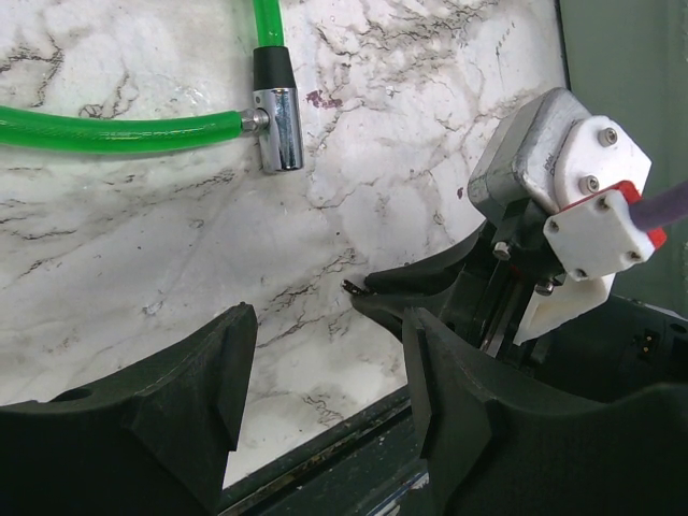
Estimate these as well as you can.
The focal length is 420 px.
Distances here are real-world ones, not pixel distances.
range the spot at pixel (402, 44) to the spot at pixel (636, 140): 272 mm
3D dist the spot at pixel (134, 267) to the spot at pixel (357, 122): 153 mm
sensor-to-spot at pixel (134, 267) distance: 190 mm
